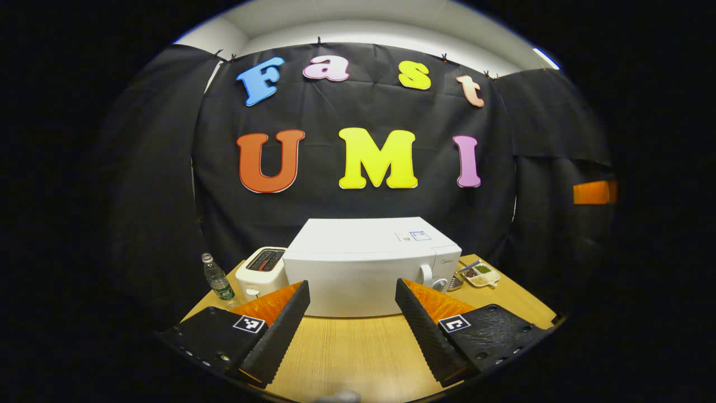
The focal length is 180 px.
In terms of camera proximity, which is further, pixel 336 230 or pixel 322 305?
pixel 336 230

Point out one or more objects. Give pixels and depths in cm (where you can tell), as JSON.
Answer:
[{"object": "white microwave", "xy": [363, 268], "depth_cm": 33.0}, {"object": "white toaster", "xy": [262, 271], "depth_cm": 37.5}, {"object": "wooden table", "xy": [358, 352]}, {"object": "clear bottle", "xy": [216, 280]}]

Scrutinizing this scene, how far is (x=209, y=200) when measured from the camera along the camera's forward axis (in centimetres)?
60.4

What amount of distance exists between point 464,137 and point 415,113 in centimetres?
27.8

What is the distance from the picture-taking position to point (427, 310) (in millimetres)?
86

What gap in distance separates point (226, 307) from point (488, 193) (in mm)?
1207

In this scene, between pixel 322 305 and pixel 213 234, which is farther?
pixel 213 234

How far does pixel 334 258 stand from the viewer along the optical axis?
0.323 meters

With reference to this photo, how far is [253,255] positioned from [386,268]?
1.254 feet

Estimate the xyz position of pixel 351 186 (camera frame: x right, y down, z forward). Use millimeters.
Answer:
(-22, -83, 729)

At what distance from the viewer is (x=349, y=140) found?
27.32 inches

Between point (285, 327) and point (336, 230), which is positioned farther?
point (336, 230)

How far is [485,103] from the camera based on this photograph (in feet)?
2.192

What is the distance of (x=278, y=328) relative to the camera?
68 mm

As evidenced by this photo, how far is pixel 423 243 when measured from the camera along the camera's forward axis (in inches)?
15.00

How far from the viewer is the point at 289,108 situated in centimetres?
62.5

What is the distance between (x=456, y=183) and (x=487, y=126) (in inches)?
17.27

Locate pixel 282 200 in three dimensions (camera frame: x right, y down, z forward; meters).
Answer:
(-0.303, -0.015, 0.682)
